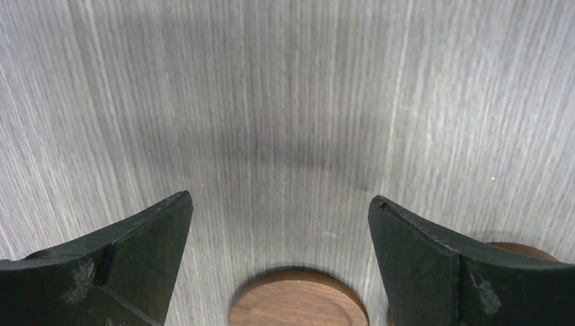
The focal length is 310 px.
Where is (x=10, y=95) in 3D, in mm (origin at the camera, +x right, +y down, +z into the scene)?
(-138, -34, 150)

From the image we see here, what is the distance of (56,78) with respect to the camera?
0.476 ft

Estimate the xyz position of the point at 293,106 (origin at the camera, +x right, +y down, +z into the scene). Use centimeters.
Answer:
(0.3, -2.6, 14.4)

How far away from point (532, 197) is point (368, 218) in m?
0.083

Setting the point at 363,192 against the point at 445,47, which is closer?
the point at 445,47

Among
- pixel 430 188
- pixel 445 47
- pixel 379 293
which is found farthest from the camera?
pixel 379 293

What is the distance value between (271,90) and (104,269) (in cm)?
9.7

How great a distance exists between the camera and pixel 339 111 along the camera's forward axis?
0.471ft

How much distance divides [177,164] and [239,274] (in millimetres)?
78

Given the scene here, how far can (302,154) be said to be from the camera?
0.153 meters

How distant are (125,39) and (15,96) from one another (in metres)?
0.068

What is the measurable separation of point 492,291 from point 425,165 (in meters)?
0.097

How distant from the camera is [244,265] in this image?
0.599 feet

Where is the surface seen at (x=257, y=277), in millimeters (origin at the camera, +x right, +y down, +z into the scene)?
(-18, 70, 185)

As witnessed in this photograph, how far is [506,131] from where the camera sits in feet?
0.467

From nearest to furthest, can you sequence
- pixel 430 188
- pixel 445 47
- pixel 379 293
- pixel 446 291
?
pixel 446 291
pixel 445 47
pixel 430 188
pixel 379 293

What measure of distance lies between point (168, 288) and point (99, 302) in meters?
0.049

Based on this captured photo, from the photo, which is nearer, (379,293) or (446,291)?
(446,291)

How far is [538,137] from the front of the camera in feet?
0.468

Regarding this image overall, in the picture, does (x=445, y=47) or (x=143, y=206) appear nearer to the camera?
(x=445, y=47)

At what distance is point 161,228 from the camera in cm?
11.4

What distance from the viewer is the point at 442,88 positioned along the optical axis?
0.137 metres

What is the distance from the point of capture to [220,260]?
182 millimetres
